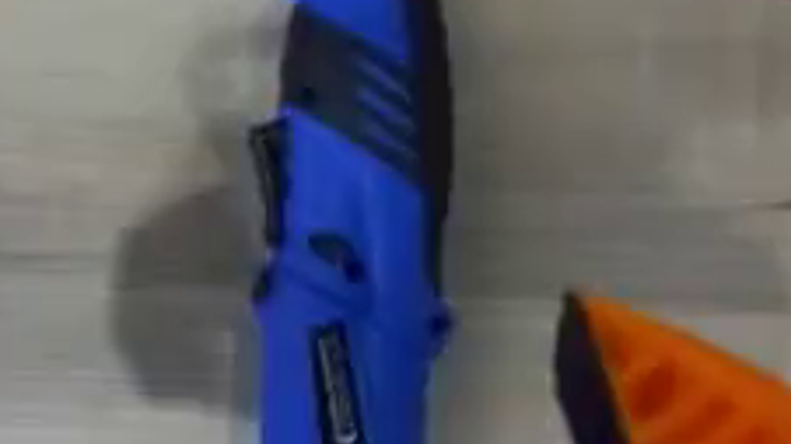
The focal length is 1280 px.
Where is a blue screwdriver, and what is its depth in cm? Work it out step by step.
Location: (351, 145)
Edge pixels: (260, 325), (449, 325)
Size in the image = 449 − 260 = 189 px
Actual size ≈ 5.2 cm
Distance = focal length × actual size ÷ size in the image = 1280 × 5.2 ÷ 189 = 35.2 cm
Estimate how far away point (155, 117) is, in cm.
37.5
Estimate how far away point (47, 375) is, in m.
0.385
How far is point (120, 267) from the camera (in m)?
0.380
